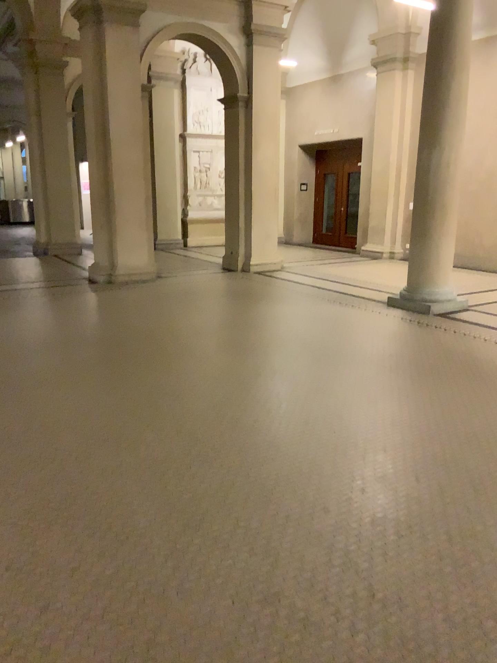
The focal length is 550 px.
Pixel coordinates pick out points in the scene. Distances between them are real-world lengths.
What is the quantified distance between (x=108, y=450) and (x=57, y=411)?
75 centimetres

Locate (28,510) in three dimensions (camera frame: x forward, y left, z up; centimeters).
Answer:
(262, 104, -89)

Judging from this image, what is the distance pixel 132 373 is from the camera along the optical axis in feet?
14.9

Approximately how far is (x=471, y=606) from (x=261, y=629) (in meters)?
0.79

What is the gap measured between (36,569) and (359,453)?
1.82 m

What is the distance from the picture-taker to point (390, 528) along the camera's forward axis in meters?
2.51

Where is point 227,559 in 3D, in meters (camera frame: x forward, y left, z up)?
(2.29, 0.08, -0.98)

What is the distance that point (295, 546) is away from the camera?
2.38m

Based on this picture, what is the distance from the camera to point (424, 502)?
107 inches

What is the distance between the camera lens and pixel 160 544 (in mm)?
2391

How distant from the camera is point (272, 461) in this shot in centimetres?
312

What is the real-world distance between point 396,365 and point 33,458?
119 inches

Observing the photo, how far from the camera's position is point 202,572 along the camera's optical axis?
222 centimetres

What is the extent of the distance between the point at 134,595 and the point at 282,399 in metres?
2.11

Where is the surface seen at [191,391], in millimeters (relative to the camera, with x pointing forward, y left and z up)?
(4160, 422, -505)

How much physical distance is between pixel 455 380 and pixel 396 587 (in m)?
2.59

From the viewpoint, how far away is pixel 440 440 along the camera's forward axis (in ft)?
11.1

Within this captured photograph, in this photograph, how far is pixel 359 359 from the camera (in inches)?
193
